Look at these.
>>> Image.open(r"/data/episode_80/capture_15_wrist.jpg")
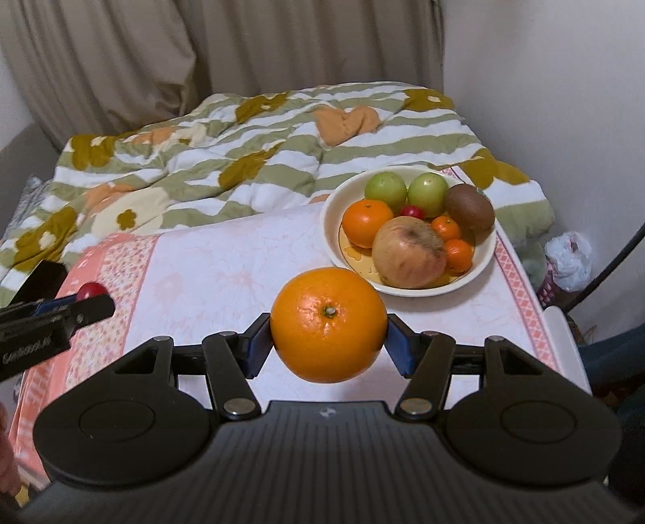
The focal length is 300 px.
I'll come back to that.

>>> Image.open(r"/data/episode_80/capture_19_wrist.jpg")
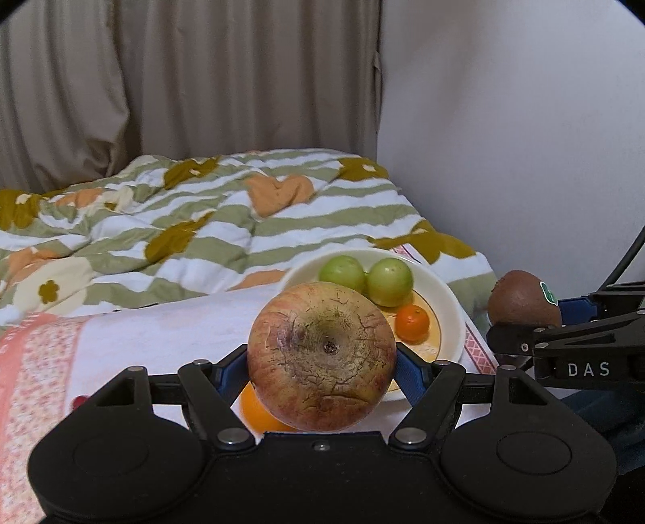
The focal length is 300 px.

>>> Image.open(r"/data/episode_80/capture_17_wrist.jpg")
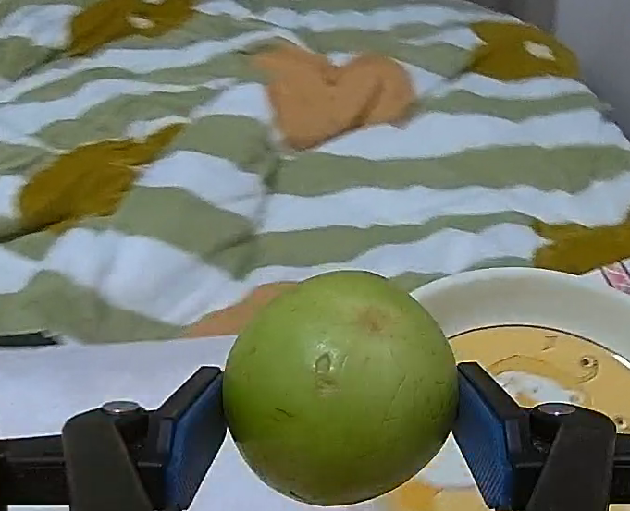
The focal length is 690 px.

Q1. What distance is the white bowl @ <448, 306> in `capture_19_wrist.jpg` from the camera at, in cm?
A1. 32.1cm.

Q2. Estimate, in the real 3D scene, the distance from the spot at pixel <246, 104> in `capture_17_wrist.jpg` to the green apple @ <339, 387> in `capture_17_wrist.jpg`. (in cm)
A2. 72.5cm.

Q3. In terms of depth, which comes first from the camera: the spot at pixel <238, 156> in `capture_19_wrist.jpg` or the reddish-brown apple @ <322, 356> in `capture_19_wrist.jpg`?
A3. The reddish-brown apple @ <322, 356> in `capture_19_wrist.jpg`.

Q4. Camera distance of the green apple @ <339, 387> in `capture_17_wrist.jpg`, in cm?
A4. 12.8cm.

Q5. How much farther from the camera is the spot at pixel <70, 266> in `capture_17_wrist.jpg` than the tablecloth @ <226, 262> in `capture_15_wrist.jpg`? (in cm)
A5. 24.6cm.

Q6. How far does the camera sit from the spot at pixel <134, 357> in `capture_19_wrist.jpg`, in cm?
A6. 27.6cm.

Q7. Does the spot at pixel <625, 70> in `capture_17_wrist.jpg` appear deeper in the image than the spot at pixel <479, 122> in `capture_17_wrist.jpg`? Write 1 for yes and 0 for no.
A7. 1

